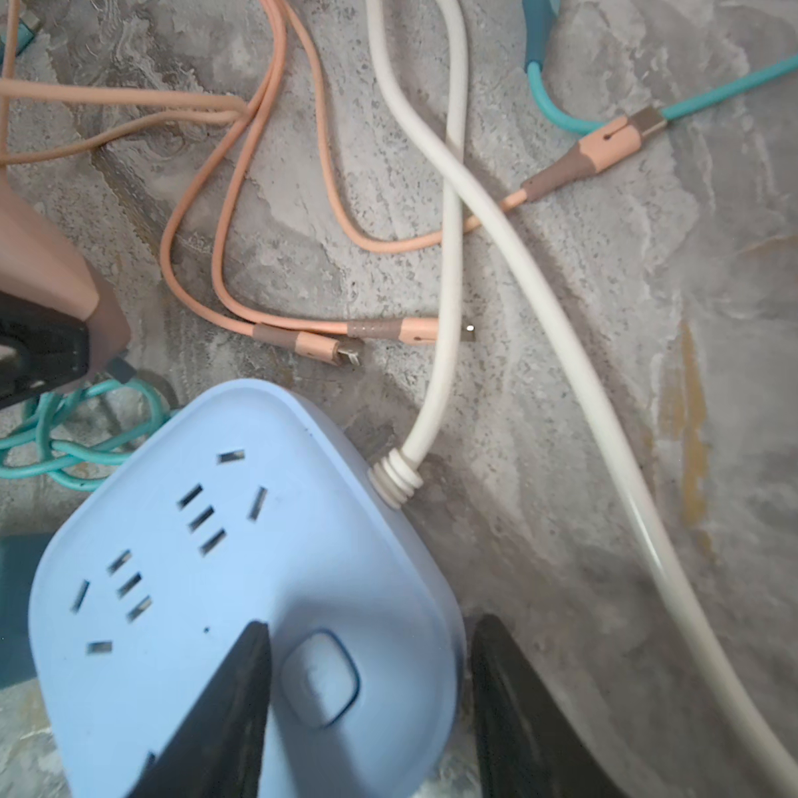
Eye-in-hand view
I'd like to know the width of the button located at 319,674. Answer: The width across the button located at 319,674 works out to 1.6 centimetres.
depth from camera for the button located at 319,674 Answer: From the lens, the button located at 319,674 is about 9.3 centimetres away.
